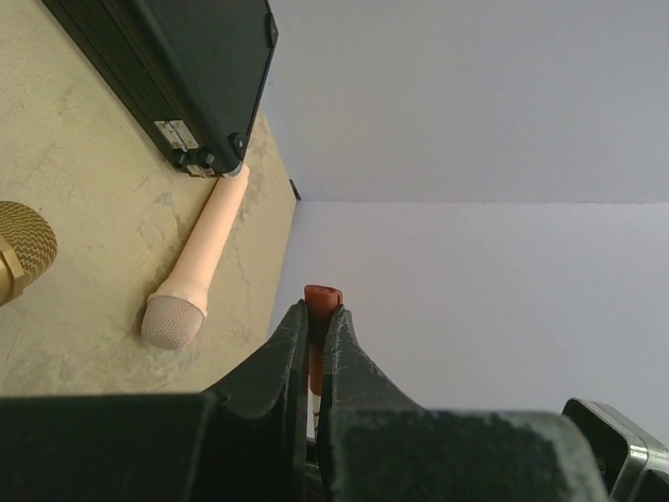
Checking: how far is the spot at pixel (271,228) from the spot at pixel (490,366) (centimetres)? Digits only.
39.5
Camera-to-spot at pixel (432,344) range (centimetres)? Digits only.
64.6
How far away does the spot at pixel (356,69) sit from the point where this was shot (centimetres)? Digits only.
56.1
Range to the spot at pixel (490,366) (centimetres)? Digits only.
61.4
